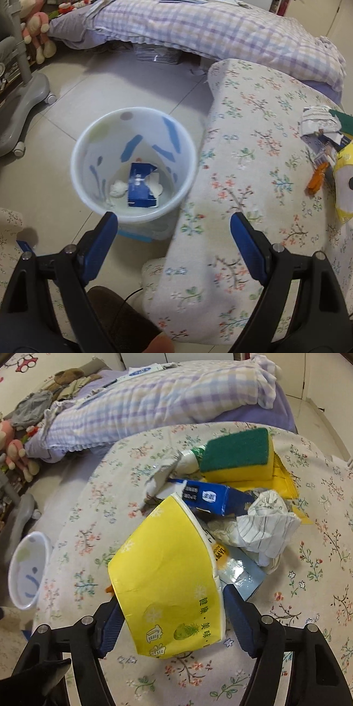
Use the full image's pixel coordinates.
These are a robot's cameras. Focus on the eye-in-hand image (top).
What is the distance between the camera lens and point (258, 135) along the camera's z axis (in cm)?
24.1

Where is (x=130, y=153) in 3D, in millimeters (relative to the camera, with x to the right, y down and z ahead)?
(-104, -53, 367)

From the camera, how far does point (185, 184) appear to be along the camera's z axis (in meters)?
0.218

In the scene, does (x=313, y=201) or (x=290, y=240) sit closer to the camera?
(x=290, y=240)

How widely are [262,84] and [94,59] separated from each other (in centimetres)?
105.9

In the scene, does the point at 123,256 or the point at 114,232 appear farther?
the point at 123,256

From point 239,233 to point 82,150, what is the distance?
238mm

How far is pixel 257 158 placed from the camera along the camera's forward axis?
0.224 meters

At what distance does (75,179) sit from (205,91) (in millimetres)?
734

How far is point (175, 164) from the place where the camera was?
0.331m

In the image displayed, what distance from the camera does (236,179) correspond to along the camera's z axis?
0.212 metres

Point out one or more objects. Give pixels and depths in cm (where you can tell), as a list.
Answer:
- white wad [118, 189]: 36.3 cm
- trash bin [142, 233]: 35.3 cm
- dark slipper [115, 312]
- white bin [77, 168]: 20.9 cm
- blue box [141, 187]: 36.9 cm

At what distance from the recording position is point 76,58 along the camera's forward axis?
0.819 meters

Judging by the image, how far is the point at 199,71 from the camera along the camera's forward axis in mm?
783

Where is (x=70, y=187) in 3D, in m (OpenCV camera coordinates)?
(-0.367, 0.042, 0.498)

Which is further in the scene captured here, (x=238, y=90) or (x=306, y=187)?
(x=238, y=90)

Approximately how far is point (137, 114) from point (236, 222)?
236 millimetres

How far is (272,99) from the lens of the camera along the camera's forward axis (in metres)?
0.281
